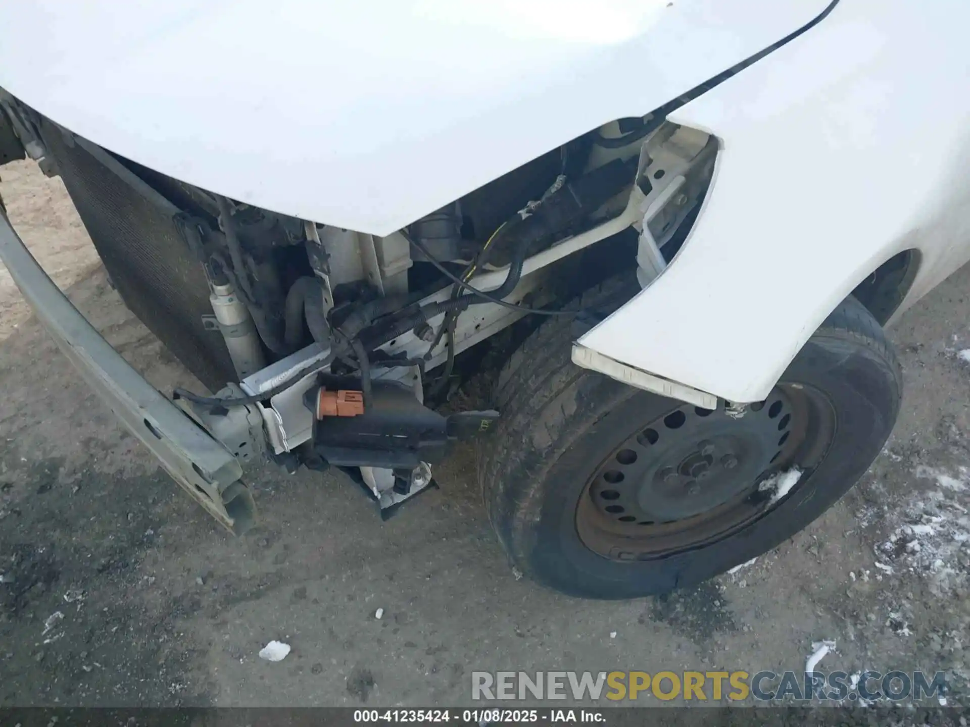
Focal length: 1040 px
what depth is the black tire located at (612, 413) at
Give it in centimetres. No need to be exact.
approx. 135 cm
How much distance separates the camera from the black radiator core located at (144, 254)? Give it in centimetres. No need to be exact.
approx. 159 cm
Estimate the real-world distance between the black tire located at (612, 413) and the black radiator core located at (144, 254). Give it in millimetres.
approx. 761 mm
